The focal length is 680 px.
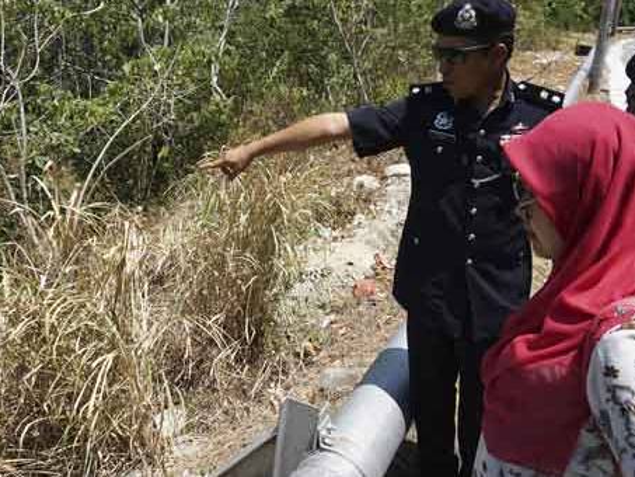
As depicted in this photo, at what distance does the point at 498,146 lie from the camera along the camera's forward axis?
2.10 metres

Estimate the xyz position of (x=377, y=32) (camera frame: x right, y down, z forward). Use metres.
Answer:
(0.72, -2.46, 8.15)

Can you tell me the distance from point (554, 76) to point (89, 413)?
12.0 metres

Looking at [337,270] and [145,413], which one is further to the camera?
[337,270]

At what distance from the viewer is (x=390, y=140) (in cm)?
227

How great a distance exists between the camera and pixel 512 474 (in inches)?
53.0

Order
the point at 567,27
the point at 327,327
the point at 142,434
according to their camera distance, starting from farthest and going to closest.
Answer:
the point at 567,27 > the point at 327,327 > the point at 142,434

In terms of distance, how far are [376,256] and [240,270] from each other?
1.48 metres

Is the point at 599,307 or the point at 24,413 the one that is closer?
the point at 599,307

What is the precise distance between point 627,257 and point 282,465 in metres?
1.21

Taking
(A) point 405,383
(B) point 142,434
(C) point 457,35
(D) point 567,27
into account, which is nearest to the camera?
(C) point 457,35

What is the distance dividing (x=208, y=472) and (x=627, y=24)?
4215 centimetres

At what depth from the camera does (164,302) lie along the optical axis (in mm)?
3312

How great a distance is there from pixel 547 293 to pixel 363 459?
0.97 metres

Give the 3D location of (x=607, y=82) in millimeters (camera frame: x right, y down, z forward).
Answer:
(5463, -2945, 12951)

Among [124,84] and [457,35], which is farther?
[124,84]

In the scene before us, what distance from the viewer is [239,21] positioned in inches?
290

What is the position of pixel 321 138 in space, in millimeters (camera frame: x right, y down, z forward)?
(14, -337, 2284)

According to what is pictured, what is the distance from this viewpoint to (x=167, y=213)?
15.1 feet

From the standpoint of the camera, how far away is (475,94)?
6.93 feet

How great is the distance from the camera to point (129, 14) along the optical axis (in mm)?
5974

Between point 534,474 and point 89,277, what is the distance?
84.6 inches

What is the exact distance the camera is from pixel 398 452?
2.93 metres
